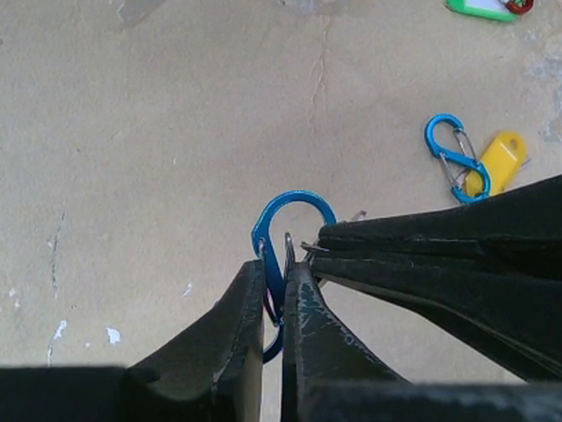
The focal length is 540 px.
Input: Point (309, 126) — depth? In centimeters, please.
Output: 26.8 centimeters.
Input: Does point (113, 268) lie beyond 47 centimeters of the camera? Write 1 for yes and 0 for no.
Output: 0
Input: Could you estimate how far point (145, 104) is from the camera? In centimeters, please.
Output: 24.9 centimeters.
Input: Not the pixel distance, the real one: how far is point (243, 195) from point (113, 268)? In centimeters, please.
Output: 6.7 centimeters.
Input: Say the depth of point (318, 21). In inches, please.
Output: 10.7 inches.
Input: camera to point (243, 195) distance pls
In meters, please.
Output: 0.259 meters.
